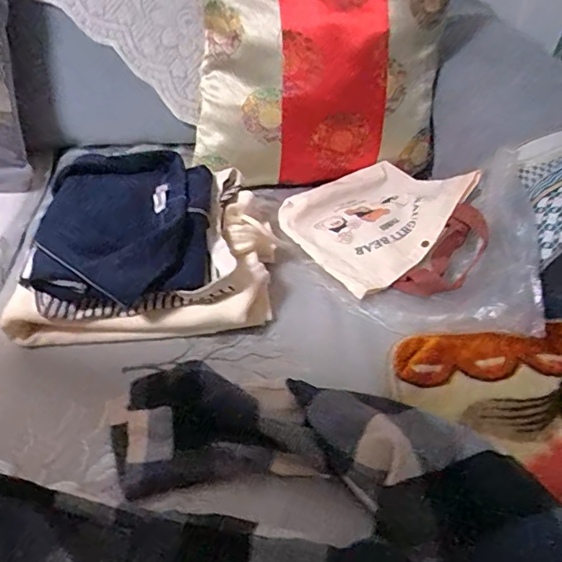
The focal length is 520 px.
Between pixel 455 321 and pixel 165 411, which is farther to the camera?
pixel 455 321

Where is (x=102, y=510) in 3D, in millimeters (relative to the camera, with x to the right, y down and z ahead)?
(-162, 208, 472)

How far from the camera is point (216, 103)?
883mm

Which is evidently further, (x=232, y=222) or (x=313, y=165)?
(x=313, y=165)

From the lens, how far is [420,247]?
0.756 meters

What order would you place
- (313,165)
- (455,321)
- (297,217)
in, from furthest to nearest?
1. (313,165)
2. (297,217)
3. (455,321)

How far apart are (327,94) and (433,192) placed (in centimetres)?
23.5

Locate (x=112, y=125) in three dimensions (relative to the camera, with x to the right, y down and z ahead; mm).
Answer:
(-320, -296, 988)

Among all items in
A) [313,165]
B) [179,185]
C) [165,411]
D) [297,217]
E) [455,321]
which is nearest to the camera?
[165,411]

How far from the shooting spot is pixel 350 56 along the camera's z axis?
33.71 inches

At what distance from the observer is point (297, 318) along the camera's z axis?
68.7cm

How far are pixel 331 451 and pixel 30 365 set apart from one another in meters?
0.379

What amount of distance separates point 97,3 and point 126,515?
32.99 inches

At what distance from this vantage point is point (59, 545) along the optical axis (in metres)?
0.448

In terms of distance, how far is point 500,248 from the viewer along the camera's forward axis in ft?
2.142

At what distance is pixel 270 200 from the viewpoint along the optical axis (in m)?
0.921

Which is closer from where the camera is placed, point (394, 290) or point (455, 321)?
point (455, 321)

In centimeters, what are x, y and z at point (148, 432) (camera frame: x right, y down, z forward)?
(-13.7, 15.6, 53.7)

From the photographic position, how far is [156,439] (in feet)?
1.736

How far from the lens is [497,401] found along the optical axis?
56.2cm

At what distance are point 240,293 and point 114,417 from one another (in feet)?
0.650

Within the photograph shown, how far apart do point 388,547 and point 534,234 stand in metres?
0.403

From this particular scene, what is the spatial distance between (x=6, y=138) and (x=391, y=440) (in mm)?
798
